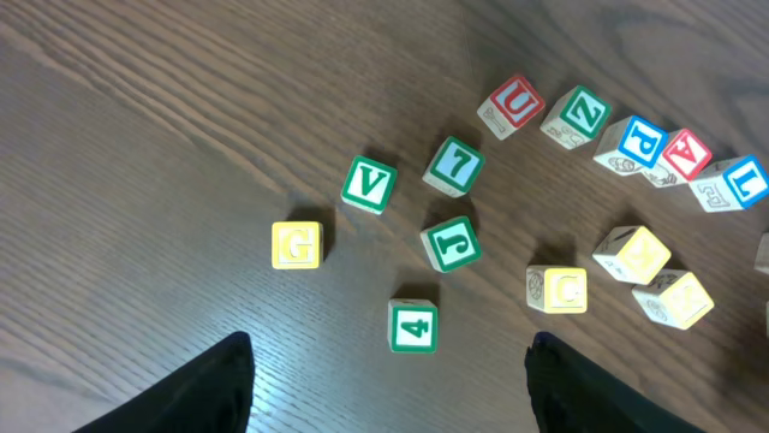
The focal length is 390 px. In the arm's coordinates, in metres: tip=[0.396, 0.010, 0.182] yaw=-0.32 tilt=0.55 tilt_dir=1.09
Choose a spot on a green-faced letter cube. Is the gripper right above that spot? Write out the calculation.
Green-faced letter cube: at (449, 239)
Spot straight below the gripper: (360, 285)
Error right in the image ~ 0.058 m
Error up in the image ~ 0.033 m
Image right, in the arm's axes = (cos(yaw), sin(yaw)) = (cos(-0.32), sin(-0.32)) = (0.949, -0.315)
Image up, in the arm's axes = (-sin(yaw), cos(yaw)) = (0.315, 0.949)
Move = error right * image right + error up * image up = 0.058 * (0.949, -0.315) + 0.033 * (0.315, 0.949) = (0.065, 0.013) m
New position = tip + move = (0.396, 0.010) + (0.065, 0.013) = (0.461, 0.023) m
Distance to move = sqrt(0.065**2 + 0.013**2) = 0.066 m
Lined up (within 0.02 m)? 0.066 >= 0.02, so no
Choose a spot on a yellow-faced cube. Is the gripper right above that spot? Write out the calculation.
Yellow-faced cube: at (297, 235)
Spot straight below the gripper: (360, 285)
Error right in the image ~ -0.042 m
Error up in the image ~ 0.035 m
Image right, in the arm's axes = (cos(yaw), sin(yaw)) = (cos(-0.32), sin(-0.32)) = (0.949, -0.315)
Image up, in the arm's axes = (-sin(yaw), cos(yaw)) = (0.315, 0.949)
Move = error right * image right + error up * image up = -0.042 * (0.949, -0.315) + 0.035 * (0.315, 0.949) = (-0.029, 0.046) m
New position = tip + move = (0.396, 0.010) + (-0.029, 0.046) = (0.367, 0.056) m
Distance to move = sqrt((-0.029)**2 + 0.046**2) = 0.054 m
Lined up (within 0.02 m)? 0.054 >= 0.02, so no
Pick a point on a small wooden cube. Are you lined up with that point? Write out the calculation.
Small wooden cube: at (674, 300)
Spot straight below the gripper: (360, 285)
Error right in the image ~ 0.217 m
Error up in the image ~ -0.007 m
Image right, in the arm's axes = (cos(yaw), sin(yaw)) = (cos(-0.32), sin(-0.32)) = (0.949, -0.315)
Image up, in the arm's axes = (-sin(yaw), cos(yaw)) = (0.315, 0.949)
Move = error right * image right + error up * image up = 0.217 * (0.949, -0.315) + (-0.007) * (0.315, 0.949) = (0.204, -0.075) m
New position = tip + move = (0.396, 0.010) + (0.204, -0.075) = (0.600, -0.065) m
Distance to move = sqrt(0.204**2 + (-0.075)**2) = 0.217 m
Lined up (within 0.02 m)? 0.217 >= 0.02, so no
